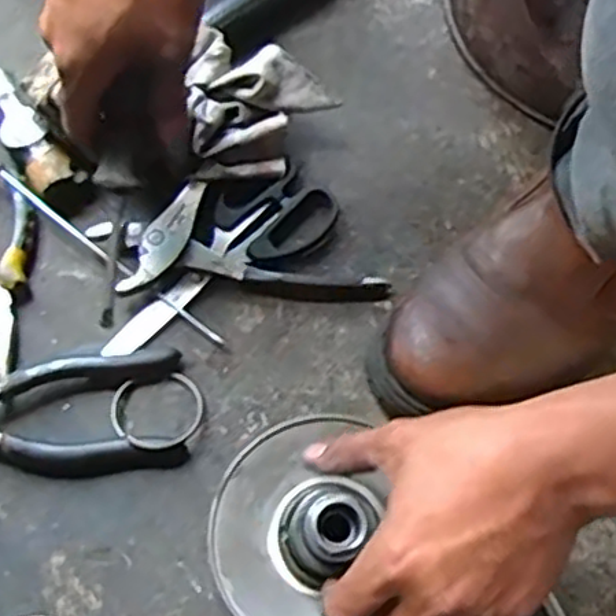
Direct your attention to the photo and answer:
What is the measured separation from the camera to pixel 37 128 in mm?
555

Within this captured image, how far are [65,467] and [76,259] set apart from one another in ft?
0.462

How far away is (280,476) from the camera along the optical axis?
1.543ft

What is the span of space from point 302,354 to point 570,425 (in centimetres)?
21.5

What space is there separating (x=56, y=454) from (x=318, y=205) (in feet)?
0.775

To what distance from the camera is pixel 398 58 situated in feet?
1.998

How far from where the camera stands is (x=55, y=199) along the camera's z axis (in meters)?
0.535

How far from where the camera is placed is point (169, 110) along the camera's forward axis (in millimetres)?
443

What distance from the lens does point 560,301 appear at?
471 millimetres

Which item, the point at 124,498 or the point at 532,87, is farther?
the point at 532,87

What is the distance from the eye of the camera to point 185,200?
538 mm

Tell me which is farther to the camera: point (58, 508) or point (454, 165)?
point (454, 165)

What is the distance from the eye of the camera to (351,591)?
0.372 m

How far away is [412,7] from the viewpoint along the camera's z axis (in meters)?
0.626

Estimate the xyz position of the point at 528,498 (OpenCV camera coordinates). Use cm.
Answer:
(9.4, 8.2, 34.9)

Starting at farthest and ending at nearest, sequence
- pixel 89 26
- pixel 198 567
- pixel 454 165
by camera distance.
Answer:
pixel 454 165 > pixel 198 567 > pixel 89 26

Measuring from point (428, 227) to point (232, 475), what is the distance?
221 millimetres

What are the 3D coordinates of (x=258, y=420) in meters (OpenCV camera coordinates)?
(-0.031, 0.071, 0.508)

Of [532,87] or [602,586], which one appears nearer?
[602,586]

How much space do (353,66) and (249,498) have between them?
0.333 m

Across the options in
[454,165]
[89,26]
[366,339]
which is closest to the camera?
[89,26]

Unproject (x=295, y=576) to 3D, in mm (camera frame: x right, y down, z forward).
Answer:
(-7, 151, 451)

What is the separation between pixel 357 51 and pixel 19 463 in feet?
1.250
